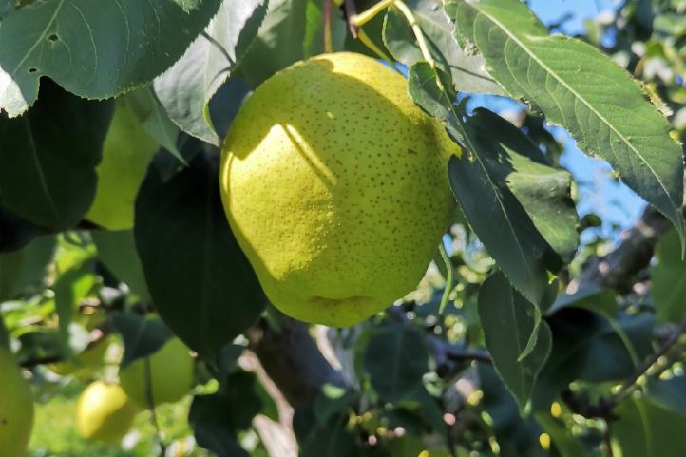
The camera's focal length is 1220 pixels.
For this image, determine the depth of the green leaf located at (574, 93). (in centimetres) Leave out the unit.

45.0

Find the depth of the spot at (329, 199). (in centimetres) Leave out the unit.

46.5

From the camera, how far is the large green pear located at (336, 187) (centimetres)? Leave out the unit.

46.6

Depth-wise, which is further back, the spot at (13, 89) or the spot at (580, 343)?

spot at (580, 343)

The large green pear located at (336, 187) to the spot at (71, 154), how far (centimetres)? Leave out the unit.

12.1

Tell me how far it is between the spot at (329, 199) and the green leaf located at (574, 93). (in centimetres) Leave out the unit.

10.0

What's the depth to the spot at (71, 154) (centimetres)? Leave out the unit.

50.9

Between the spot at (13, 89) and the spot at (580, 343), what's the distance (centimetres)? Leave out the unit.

37.5

